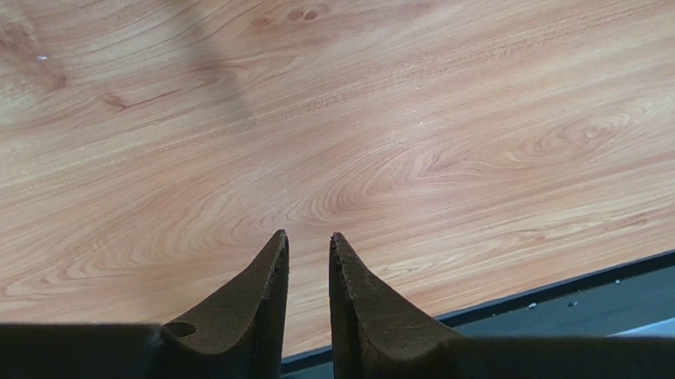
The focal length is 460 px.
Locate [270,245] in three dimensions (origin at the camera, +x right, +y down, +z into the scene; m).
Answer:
(-0.019, 0.016, 0.129)

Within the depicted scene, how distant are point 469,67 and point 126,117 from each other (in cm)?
13.5

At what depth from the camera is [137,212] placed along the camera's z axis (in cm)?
20.5

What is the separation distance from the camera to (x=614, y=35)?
0.193 m

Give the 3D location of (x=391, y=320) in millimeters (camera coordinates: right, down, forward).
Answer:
(9, 22, 80)

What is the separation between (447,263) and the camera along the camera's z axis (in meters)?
0.304

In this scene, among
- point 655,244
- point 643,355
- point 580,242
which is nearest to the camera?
point 643,355

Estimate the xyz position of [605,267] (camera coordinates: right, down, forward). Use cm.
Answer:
(20.5, 6.0, 36.3)

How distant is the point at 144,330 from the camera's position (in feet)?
0.108

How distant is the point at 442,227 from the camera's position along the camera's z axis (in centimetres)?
27.0

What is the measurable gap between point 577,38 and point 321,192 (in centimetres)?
12.7

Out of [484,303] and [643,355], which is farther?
[484,303]

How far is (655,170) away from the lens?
277 mm

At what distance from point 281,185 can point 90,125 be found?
0.277 ft

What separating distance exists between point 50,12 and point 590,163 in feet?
0.852

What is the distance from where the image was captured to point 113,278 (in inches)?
9.36

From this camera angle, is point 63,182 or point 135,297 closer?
point 63,182

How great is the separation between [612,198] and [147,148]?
26.8 centimetres

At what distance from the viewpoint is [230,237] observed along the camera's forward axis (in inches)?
9.19

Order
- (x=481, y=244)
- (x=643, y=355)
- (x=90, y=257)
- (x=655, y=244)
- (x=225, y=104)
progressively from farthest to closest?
(x=655, y=244), (x=481, y=244), (x=90, y=257), (x=225, y=104), (x=643, y=355)

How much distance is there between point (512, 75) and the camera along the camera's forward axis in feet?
0.642

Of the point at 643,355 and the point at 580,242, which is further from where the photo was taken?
the point at 580,242

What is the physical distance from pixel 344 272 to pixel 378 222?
0.149 metres
